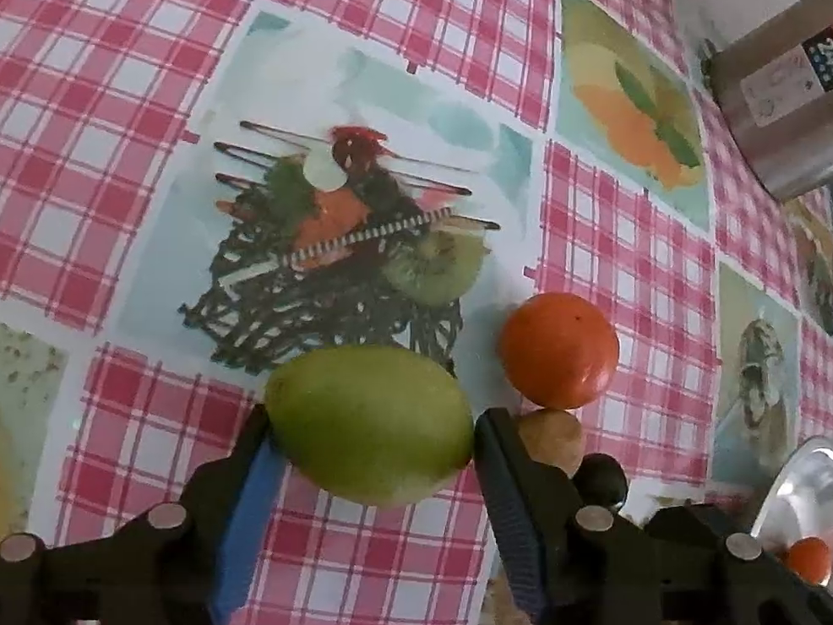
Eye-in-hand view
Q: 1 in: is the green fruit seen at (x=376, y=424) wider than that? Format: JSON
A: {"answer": true}
